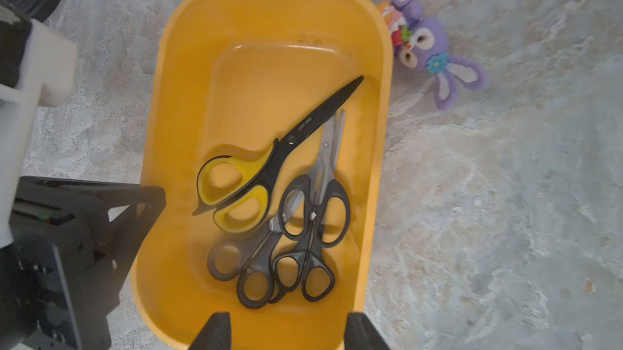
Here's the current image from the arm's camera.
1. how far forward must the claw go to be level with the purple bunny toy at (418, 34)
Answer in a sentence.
Only counting the approach direction, the purple bunny toy at (418, 34) is forward of the fingertip plane by 16.9 cm.
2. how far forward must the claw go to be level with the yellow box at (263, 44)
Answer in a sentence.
Only counting the approach direction, the yellow box at (263, 44) is forward of the fingertip plane by 21.8 cm.
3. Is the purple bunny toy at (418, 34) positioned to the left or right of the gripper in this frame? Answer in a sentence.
In the photo, the purple bunny toy at (418, 34) is found to the right of the gripper.
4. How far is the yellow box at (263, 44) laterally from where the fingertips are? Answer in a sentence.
The lateral shift required before the jaws line up with the yellow box at (263, 44) is 2.4 cm left.
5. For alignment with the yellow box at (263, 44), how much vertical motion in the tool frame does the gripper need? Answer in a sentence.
In the gripper frame, the vertical correction needed to align with the yellow box at (263, 44) is 6.1 cm up.
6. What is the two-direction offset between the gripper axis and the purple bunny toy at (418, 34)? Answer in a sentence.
Aligning the claw with the purple bunny toy at (418, 34) in the gripper's frame takes 9.7 cm right and 7.3 cm up.
